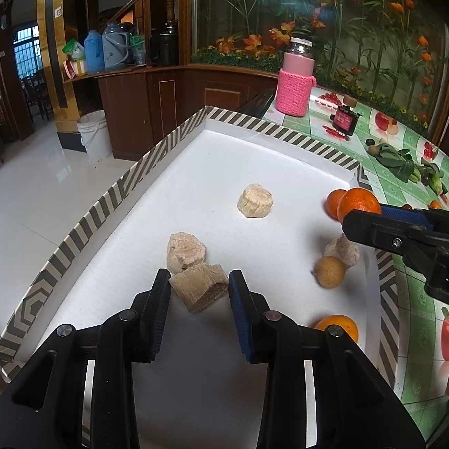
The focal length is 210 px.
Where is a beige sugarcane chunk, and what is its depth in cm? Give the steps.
Location: (204, 283)
Endpoints: (180, 297), (223, 270)
Apparent size = sqrt((223 - 180)^2 + (297 - 270)^2) = 51 px
Real size ≈ 2.7 cm
Distance from the camera = focal length * real size / apparent size = 210 * 2.7 / 51 = 11.1 cm
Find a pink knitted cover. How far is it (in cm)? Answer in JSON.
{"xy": [294, 88], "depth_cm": 34.4}
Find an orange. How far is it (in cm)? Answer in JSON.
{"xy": [359, 198], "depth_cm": 10.2}
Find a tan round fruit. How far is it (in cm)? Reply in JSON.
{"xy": [328, 271], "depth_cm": 12.8}
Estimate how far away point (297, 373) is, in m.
0.048
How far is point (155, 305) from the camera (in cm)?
8.6
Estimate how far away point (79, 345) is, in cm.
6.2
